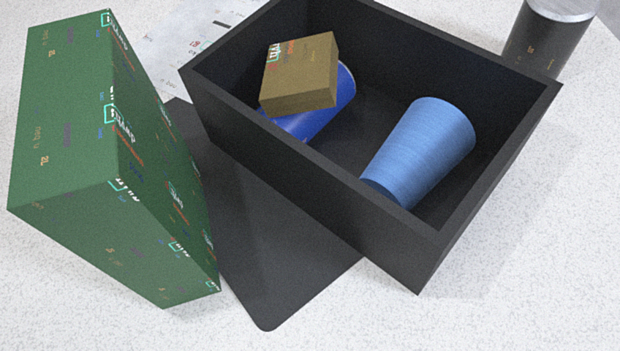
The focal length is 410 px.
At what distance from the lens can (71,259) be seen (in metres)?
0.439

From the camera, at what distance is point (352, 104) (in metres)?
0.518

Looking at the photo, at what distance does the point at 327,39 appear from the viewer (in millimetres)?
431

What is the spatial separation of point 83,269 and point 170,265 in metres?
0.171

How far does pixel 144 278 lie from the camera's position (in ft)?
1.085

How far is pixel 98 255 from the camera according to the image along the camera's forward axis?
28.0 centimetres

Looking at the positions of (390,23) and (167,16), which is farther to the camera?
(167,16)

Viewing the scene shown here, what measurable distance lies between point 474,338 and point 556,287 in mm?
96

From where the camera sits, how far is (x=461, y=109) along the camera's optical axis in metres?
0.449

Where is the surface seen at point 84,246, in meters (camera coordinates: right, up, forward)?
(-0.147, -0.047, 0.266)

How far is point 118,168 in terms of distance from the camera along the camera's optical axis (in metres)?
0.223

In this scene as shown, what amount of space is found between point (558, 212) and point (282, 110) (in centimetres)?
30.8

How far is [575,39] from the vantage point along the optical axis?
44.8 centimetres

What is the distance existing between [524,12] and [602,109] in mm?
158

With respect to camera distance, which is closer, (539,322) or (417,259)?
(417,259)

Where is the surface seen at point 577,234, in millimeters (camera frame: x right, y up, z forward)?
(272, -60, 413)

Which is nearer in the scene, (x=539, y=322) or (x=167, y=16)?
(x=539, y=322)
